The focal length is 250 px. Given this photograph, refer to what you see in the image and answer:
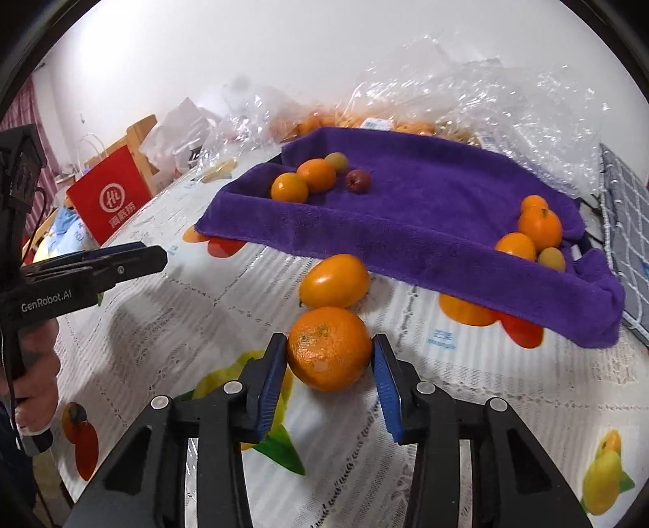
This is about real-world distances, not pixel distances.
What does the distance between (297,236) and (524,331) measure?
0.172 meters

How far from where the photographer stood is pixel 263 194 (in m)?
0.233

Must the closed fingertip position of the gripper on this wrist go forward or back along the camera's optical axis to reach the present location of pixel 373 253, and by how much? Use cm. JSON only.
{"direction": "forward", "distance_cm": 2.9}

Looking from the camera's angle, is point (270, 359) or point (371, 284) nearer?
point (270, 359)

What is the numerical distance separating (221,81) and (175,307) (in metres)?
0.646

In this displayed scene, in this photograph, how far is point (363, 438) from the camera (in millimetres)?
100

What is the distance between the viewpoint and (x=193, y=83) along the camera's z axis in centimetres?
49.0

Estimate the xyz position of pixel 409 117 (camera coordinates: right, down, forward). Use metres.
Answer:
(0.125, -0.246, 0.318)

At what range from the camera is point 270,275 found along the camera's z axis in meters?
0.181

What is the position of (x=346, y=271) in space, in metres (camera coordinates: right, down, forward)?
(0.010, -0.003, 0.138)

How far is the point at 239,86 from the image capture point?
46.9 centimetres

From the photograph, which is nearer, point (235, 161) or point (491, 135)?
point (491, 135)

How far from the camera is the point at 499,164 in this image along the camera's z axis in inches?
8.87

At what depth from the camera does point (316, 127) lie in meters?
0.387

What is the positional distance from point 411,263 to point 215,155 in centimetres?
34.3

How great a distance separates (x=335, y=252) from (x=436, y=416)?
0.424 ft

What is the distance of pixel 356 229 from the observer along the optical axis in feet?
0.509

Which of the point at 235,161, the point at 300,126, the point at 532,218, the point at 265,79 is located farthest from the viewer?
the point at 265,79

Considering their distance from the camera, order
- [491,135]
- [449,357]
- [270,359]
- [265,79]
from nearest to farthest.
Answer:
[270,359] → [449,357] → [491,135] → [265,79]

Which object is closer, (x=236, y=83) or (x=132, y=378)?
(x=132, y=378)

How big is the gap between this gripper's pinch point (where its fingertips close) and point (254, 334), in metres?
0.050

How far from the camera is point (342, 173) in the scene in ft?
0.857

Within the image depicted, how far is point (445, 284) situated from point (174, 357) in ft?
0.596

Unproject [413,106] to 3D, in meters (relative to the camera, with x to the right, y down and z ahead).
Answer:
(0.137, -0.276, 0.321)

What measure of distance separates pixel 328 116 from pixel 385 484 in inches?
19.75

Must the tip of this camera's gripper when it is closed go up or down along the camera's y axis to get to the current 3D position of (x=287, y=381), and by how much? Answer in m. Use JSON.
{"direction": "down", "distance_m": 0.020}

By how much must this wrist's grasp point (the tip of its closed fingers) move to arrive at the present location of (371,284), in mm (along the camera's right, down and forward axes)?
(27, -31, 35)
